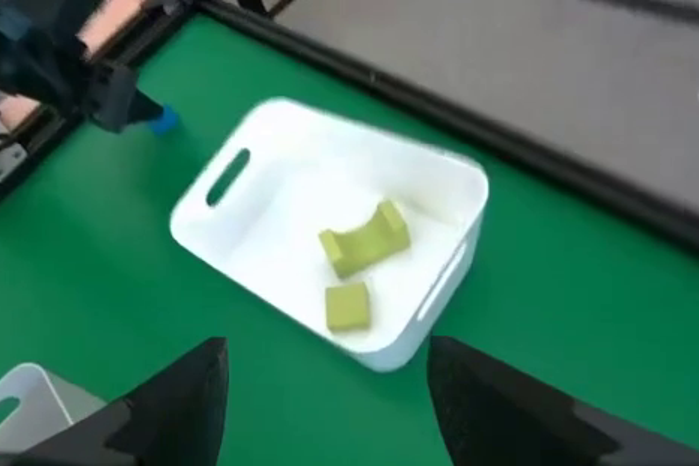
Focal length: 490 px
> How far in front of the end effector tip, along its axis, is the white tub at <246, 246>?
29.7 cm.
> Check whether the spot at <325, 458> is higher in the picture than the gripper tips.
No.
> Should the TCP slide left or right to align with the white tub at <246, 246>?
Left.
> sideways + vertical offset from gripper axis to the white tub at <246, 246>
Left 3.9 cm, down 6.8 cm.
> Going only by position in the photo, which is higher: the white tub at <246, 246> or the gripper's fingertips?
The white tub at <246, 246>.
